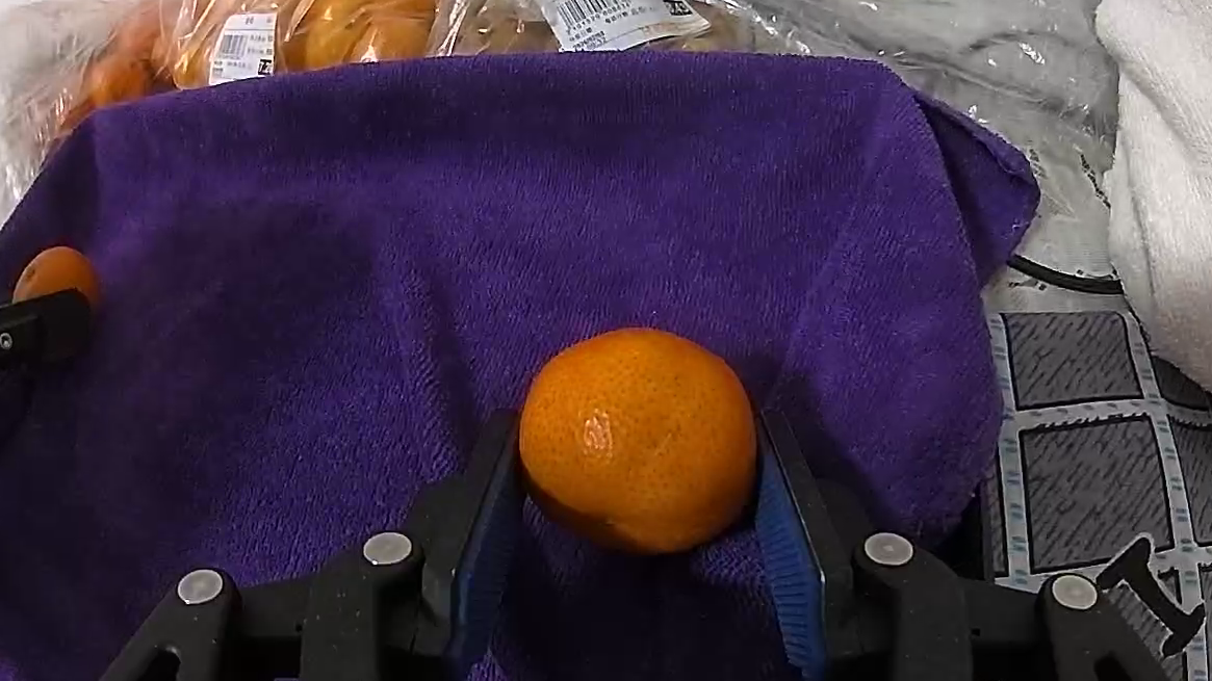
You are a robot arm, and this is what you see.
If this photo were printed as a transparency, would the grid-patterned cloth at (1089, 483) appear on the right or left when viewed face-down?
left

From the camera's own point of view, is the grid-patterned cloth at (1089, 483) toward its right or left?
right

